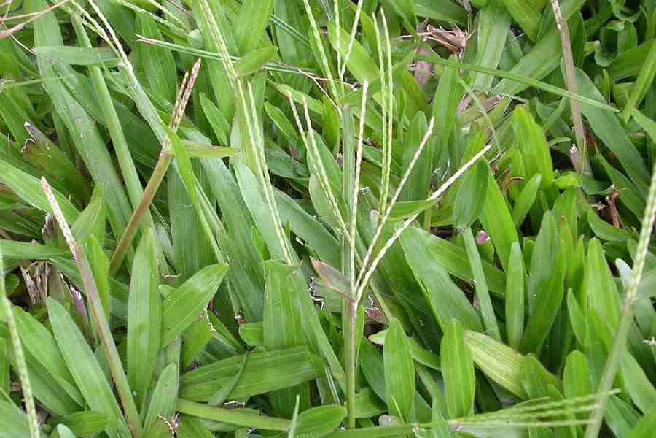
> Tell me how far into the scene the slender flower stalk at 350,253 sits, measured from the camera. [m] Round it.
0.29 m
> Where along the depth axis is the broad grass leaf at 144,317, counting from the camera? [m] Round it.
0.34 m
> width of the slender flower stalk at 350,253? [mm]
3 mm
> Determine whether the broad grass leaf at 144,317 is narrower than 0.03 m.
Yes
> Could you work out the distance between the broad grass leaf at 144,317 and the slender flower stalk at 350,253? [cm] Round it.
9 cm
